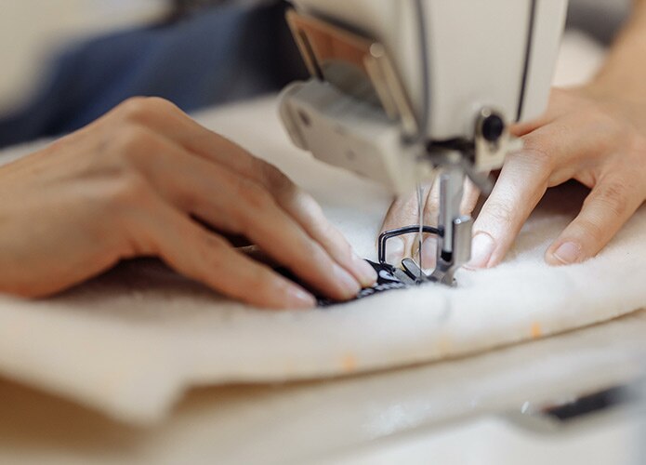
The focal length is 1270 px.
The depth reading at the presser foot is 41.5 cm.
